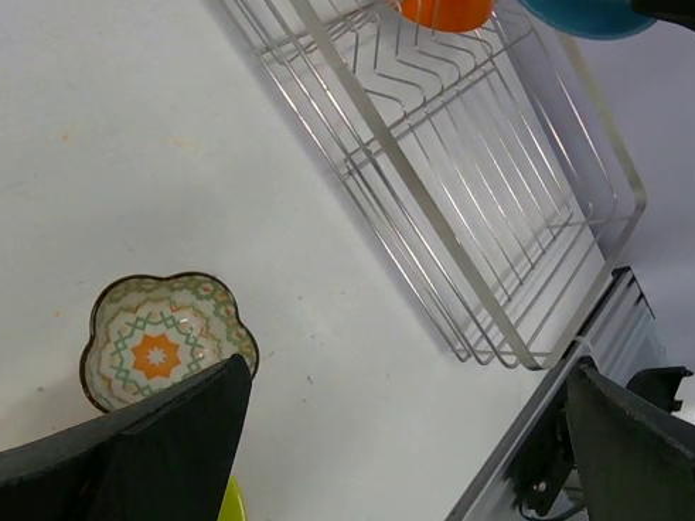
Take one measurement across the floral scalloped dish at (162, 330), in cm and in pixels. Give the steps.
Real size ≈ 8.8 cm
Edges: (84, 352), (236, 313)
Apparent size = √((236 - 84)² + (352 - 313)²) = 157 px
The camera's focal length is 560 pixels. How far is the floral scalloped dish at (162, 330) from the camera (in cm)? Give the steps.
Depth = focal length × real size / apparent size = 560 × 8.8 / 157 = 31.4 cm
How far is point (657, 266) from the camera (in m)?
0.773
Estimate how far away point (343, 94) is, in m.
0.485
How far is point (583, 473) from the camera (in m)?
0.131
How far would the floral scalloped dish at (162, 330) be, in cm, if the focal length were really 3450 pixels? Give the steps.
Depth = focal length × real size / apparent size = 3450 × 8.8 / 157 = 193.4 cm
